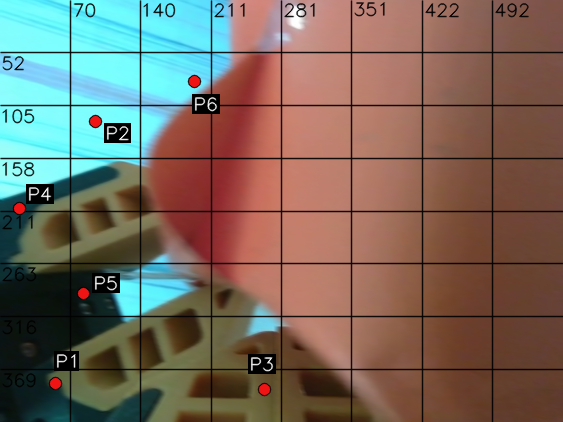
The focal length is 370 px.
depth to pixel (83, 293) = 15 cm
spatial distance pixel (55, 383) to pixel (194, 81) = 65 cm
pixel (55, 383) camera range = 10 cm
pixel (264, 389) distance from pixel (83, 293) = 11 cm
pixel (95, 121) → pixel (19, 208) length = 60 cm
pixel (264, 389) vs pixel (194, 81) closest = Pixel (264, 389)
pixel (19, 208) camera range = 11 cm
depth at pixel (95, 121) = 64 cm
